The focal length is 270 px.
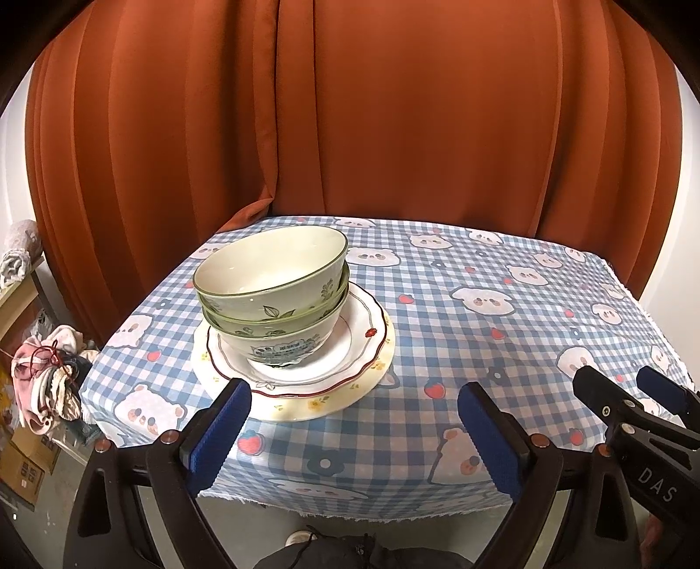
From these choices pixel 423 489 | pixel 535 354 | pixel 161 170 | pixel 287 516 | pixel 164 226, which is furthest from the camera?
pixel 287 516

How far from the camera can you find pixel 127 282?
67.8 centimetres

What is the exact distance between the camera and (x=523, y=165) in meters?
0.522

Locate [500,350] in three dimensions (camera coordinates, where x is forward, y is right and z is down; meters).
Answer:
(0.312, 0.193, 0.058)

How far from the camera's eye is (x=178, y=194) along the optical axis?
553 mm

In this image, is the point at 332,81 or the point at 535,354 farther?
the point at 332,81

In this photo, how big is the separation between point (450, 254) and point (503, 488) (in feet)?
1.711

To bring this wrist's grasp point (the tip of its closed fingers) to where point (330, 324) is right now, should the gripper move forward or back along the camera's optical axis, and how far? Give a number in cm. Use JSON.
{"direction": "forward", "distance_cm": 7.9}

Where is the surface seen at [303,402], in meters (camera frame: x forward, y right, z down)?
(0.193, -0.038, 0.073)

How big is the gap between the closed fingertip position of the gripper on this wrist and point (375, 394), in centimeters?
14.1

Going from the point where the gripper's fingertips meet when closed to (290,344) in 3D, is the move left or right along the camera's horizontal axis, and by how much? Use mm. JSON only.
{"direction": "left", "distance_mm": 45}

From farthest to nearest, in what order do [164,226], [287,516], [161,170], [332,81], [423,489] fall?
1. [287,516]
2. [164,226]
3. [161,170]
4. [332,81]
5. [423,489]

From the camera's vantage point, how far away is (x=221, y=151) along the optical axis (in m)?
0.544

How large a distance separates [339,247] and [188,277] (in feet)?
1.165

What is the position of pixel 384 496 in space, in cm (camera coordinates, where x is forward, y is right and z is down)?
(20.6, 2.9, 17.8)

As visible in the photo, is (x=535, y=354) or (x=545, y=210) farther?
(x=545, y=210)

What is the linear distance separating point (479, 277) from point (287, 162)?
49.3cm

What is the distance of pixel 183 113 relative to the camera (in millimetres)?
423

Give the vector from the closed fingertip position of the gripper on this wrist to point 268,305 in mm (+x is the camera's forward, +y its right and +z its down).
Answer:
(33, -53, -35)

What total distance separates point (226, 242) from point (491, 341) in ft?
1.781

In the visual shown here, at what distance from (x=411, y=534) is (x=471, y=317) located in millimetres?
754

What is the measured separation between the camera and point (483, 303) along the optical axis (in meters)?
0.394

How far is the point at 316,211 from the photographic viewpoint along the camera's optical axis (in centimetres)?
66.0

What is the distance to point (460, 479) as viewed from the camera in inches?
7.47

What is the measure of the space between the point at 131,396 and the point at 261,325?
0.218 meters

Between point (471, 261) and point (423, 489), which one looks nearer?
point (423, 489)

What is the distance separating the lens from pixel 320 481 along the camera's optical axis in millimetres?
192
